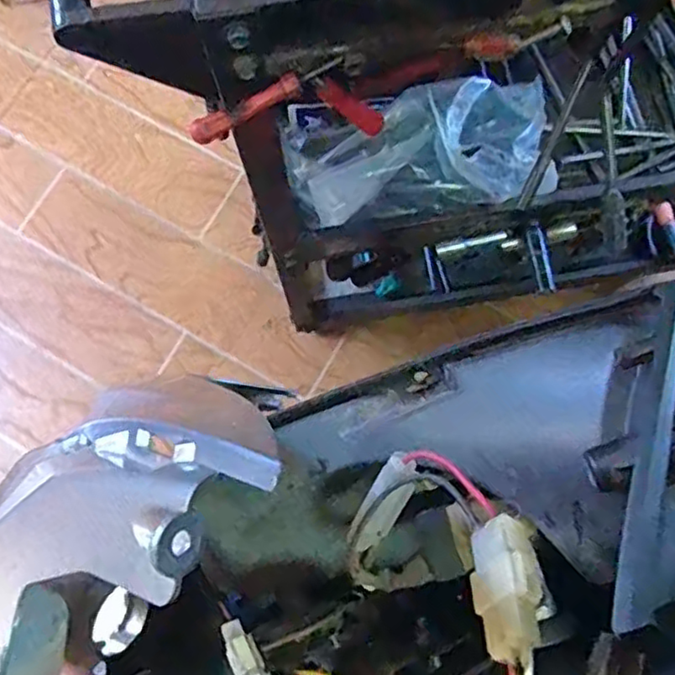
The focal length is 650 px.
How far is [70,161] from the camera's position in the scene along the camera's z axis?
118.4 cm

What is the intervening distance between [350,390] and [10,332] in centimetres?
93.2

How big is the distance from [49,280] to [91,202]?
164 millimetres

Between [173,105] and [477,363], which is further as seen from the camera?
[173,105]

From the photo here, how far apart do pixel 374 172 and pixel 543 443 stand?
1.487ft

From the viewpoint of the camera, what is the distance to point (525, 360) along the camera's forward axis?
0.889ft

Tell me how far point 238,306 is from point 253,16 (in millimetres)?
812

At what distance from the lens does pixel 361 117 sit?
17.07 inches

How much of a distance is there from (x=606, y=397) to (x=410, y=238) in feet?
1.486

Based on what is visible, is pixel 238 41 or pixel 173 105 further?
pixel 173 105

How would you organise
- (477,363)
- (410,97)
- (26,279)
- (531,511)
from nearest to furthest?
(531,511) < (477,363) < (410,97) < (26,279)

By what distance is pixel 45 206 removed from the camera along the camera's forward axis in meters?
1.166

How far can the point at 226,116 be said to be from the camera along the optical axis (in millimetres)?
370

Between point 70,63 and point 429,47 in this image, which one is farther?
point 70,63

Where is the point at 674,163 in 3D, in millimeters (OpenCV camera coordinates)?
(349, -180, 670)

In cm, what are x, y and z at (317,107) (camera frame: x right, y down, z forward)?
(-2.0, -23.7, 66.8)

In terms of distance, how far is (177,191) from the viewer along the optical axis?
1.168m

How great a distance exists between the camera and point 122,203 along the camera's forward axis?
1.172 m

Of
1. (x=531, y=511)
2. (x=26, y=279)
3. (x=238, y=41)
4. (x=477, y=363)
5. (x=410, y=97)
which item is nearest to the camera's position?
(x=531, y=511)

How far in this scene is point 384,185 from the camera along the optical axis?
25.75 inches

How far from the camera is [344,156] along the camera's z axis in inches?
26.02

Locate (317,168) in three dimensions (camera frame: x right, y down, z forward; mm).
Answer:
(-20, -173, 662)

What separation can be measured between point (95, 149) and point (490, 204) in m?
0.835
